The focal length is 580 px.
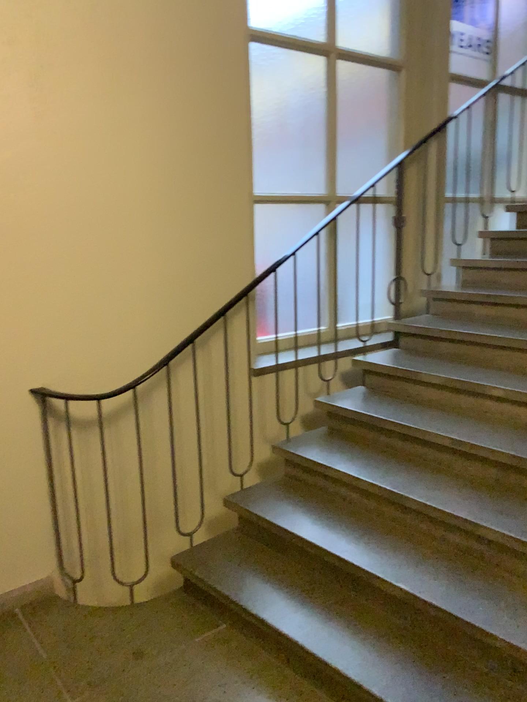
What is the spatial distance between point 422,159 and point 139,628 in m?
3.28

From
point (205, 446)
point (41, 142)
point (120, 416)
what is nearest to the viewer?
point (41, 142)

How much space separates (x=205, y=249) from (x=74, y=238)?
2.14 ft

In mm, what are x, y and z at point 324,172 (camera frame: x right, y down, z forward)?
(369, -1023, 3484)

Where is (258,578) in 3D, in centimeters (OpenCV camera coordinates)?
(-2, 94, 231)

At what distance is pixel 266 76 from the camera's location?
10.5 ft

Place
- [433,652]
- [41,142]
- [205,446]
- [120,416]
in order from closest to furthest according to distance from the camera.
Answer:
[433,652]
[41,142]
[120,416]
[205,446]

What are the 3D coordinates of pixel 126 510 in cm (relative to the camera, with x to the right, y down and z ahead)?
(-62, 77, 267)

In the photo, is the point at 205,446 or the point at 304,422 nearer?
the point at 205,446

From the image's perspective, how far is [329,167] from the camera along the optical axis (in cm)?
350

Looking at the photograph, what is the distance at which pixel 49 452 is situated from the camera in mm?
2432

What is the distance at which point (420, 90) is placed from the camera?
3799 millimetres

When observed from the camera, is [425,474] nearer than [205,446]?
Yes

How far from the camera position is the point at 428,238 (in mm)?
4031

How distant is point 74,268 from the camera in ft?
7.91

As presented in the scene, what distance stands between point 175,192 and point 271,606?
179 centimetres

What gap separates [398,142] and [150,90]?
1923 mm

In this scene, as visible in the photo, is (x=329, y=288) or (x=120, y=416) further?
(x=329, y=288)

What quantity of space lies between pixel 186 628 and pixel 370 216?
222 cm

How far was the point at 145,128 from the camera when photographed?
2529 mm

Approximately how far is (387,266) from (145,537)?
1.98m

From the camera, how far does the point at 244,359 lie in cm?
306

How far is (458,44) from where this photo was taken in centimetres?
411
